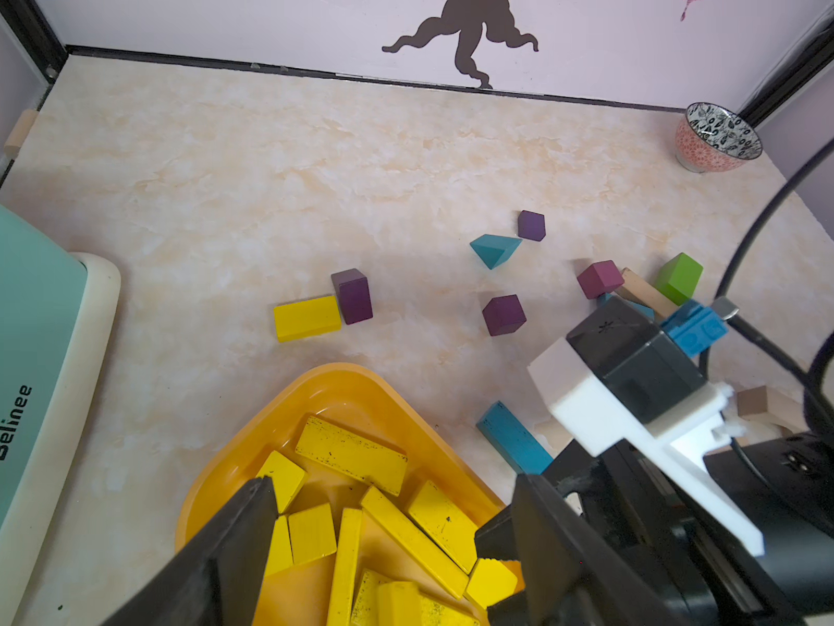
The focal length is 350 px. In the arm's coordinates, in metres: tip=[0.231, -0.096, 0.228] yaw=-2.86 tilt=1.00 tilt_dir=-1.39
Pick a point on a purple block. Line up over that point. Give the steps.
Purple block: pixel (353, 296)
Spot straight below the gripper: (355, 507)
Error right in the picture ~ -0.010 m
Error up in the picture ~ 0.170 m
Picture right, in the arm's axes = (cos(yaw), sin(yaw)) = (cos(-2.86), sin(-2.86)) = (-0.961, -0.278)
Picture up, in the arm's axes = (-sin(yaw), cos(yaw)) = (0.278, -0.961)
Move = error right * picture right + error up * picture up = -0.010 * (-0.961, -0.278) + 0.170 * (0.278, -0.961) = (0.057, -0.161) m
Target = tip + move = (0.231, -0.096) + (0.057, -0.161) = (0.288, -0.257) m
Length of the move = sqrt(0.057**2 + (-0.161)**2) = 0.171 m
Already lined up (within 0.02 m)? 0.171 >= 0.02, so no
